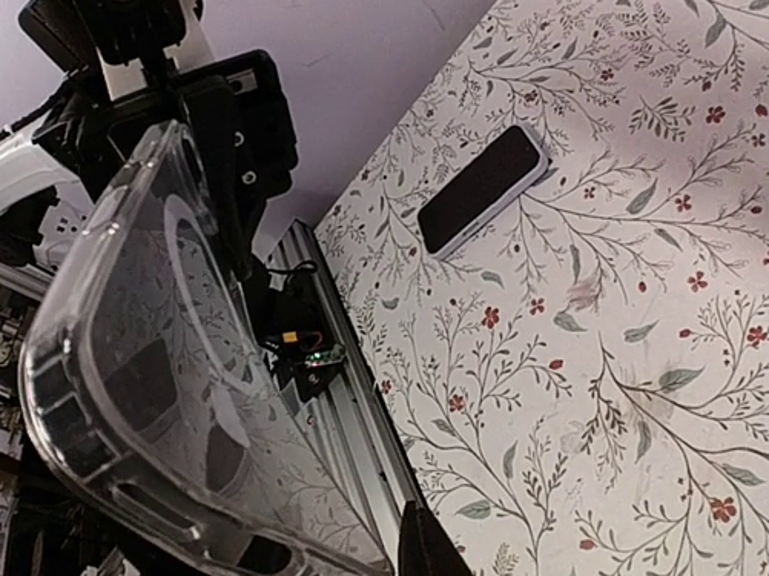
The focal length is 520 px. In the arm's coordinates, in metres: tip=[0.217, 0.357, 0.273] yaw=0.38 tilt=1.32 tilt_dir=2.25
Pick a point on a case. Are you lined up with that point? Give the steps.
Case: at (155, 410)
Spot straight below the gripper: (698, 551)
Offset right in the picture: about 0.018 m, after correcting for the viewing angle (in raw pixels, the point is left of the landing spot)
Offset up in the picture: about 0.005 m
Picture right, in the arm's axes = (cos(yaw), sin(yaw)) = (cos(0.38), sin(0.38)) = (0.929, 0.371)
Picture up, in the arm's axes = (-sin(yaw), cos(yaw)) = (-0.371, 0.929)
Move = offset right * picture right + offset up * picture up = 0.018 * (0.929, 0.371) + 0.005 * (-0.371, 0.929) = (0.015, 0.011) m
Target = tip + move = (0.217, 0.357) + (0.015, 0.011) = (0.232, 0.368) m
Length of the move = sqrt(0.015^2 + 0.011^2) = 0.019 m
Lined up (within 0.02 m)? 0.019 < 0.02, so yes
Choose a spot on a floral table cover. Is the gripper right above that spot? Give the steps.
Floral table cover: at (602, 380)
Spot straight below the gripper: (698, 551)
Offset right in the picture: about -0.029 m
Offset up in the picture: about 0.132 m
Picture right, in the arm's axes = (cos(yaw), sin(yaw)) = (cos(0.38), sin(0.38)) = (0.929, 0.371)
Picture up, in the arm's axes = (-sin(yaw), cos(yaw)) = (-0.371, 0.929)
Move = offset right * picture right + offset up * picture up = -0.029 * (0.929, 0.371) + 0.132 * (-0.371, 0.929) = (-0.076, 0.112) m
Target = tip + move = (0.217, 0.357) + (-0.076, 0.112) = (0.141, 0.469) m
Length of the move = sqrt((-0.076)^2 + 0.112^2) = 0.135 m
Lined up (within 0.02 m)? 0.135 >= 0.02, so no
